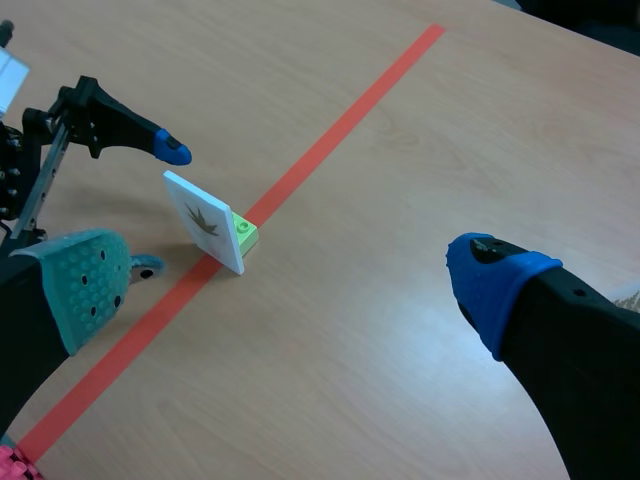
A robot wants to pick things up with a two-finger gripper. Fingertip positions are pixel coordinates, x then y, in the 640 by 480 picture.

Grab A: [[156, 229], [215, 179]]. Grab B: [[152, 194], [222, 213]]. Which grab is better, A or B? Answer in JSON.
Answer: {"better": "A", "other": "finger_hits_object"}

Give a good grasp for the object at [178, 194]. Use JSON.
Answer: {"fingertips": [[159, 197], [251, 234]]}

